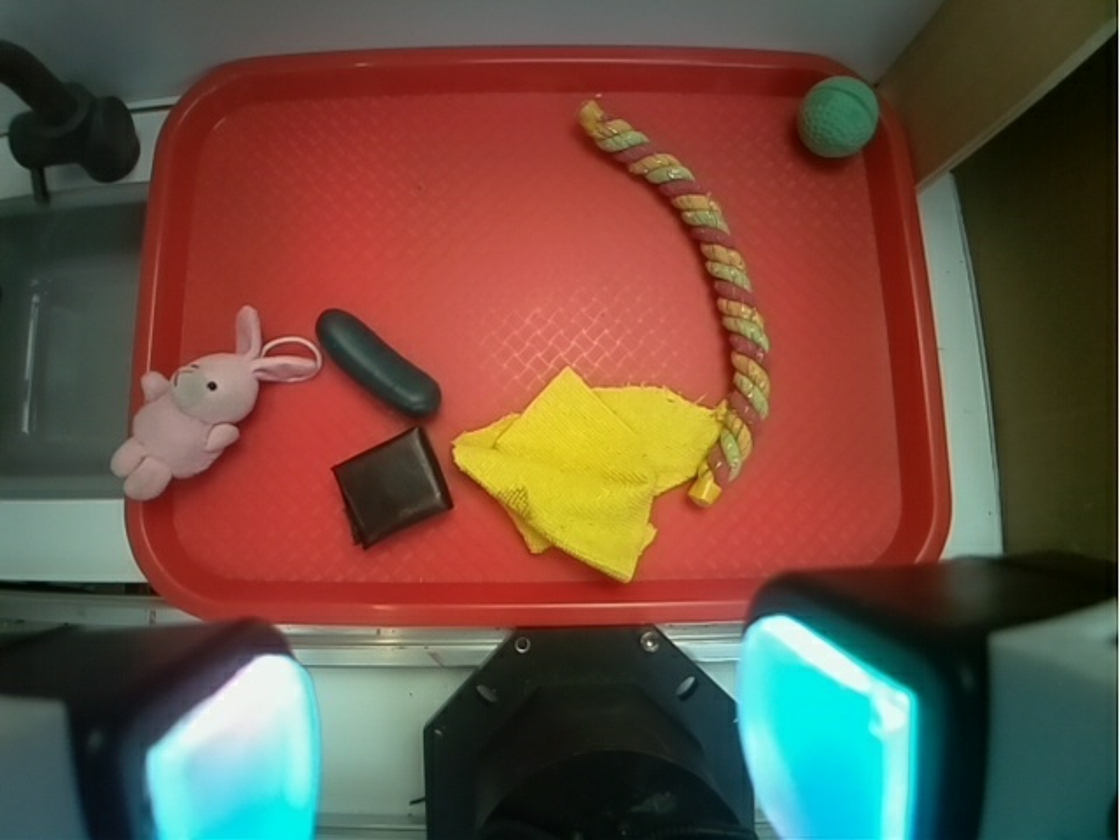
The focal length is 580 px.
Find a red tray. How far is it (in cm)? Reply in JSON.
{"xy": [422, 191], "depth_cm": 30.1}
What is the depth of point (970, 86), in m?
0.246
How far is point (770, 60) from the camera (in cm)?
29.5
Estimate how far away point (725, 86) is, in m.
0.306
